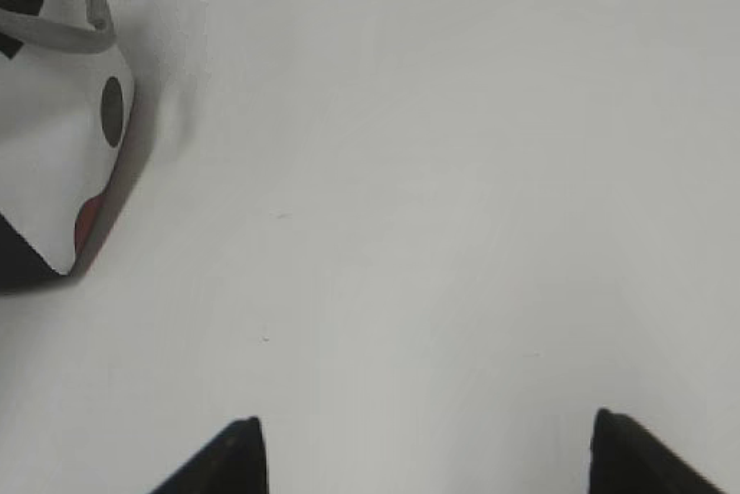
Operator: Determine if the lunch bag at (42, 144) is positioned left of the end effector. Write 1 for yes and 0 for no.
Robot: 1
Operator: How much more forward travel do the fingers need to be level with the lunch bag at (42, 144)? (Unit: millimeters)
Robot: about 339 millimeters
